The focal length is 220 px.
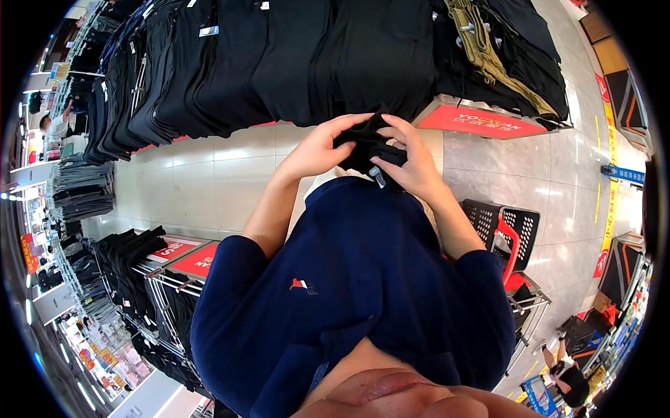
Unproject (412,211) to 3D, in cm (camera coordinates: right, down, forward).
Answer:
(16.8, 0.4, 42.6)

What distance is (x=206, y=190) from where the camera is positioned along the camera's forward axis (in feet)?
5.306

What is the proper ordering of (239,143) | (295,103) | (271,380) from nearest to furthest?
(271,380) < (295,103) < (239,143)

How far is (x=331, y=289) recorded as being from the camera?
0.810ft

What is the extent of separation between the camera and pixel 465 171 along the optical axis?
1294 millimetres

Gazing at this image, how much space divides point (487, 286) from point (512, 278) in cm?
96.2

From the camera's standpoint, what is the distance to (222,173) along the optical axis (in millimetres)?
1571

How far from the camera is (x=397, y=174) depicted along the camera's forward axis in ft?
1.036

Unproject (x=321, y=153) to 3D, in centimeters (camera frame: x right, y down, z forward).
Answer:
(-1.6, -8.1, 30.6)

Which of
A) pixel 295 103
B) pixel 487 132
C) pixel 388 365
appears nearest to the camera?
pixel 388 365

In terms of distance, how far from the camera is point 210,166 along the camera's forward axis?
1.566 metres

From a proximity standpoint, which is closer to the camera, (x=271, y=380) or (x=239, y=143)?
(x=271, y=380)

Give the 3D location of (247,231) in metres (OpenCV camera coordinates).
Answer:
(-0.155, 0.041, 0.373)

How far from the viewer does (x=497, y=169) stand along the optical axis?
1.225m

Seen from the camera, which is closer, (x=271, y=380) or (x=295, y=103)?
(x=271, y=380)

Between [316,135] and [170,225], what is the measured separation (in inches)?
85.73

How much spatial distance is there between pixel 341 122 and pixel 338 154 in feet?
0.158

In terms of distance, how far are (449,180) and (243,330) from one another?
149.4 cm

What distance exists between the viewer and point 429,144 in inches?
50.44

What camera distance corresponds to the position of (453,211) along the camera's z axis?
1.051ft

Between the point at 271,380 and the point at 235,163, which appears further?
the point at 235,163

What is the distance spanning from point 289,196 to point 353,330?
244 millimetres

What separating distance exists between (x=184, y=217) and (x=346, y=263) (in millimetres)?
1998
